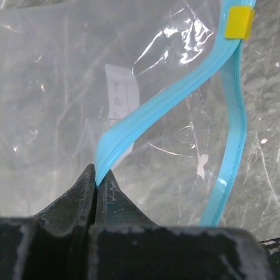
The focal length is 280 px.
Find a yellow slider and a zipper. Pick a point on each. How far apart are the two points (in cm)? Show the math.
Yellow slider: at (239, 22), depth ≈ 12.4 cm
Zipper: at (161, 103), depth ≈ 12.7 cm
Gap in the image plane ≈ 5.0 cm
Depth gap = 12.7 - 12.4 = 0.3 cm
Distance = √(gap in the image plane² + depth gap²) = √(5.0² + 0.3²) = 5.0 cm
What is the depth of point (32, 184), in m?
0.359
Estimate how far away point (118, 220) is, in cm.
7.8
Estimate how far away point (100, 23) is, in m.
0.331
